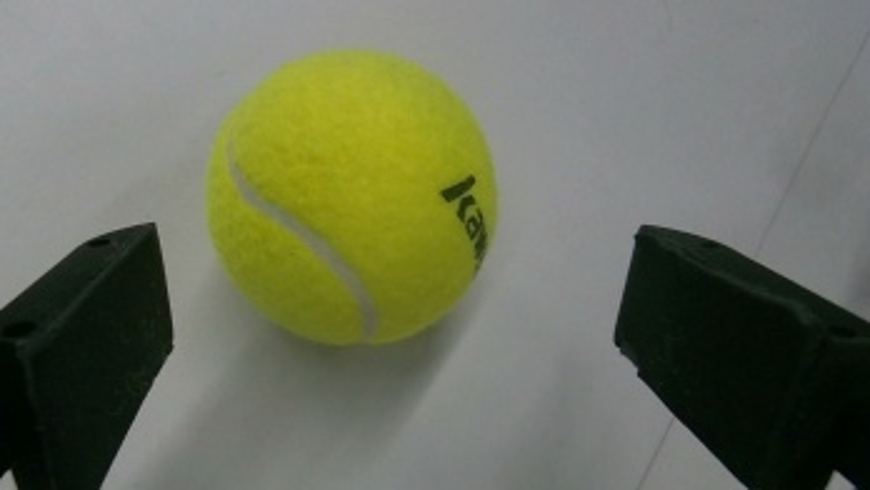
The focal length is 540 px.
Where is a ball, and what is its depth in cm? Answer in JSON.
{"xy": [353, 193], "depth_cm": 9.7}
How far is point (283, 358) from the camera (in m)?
0.144
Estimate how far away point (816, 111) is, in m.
0.218
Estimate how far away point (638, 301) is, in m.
0.092
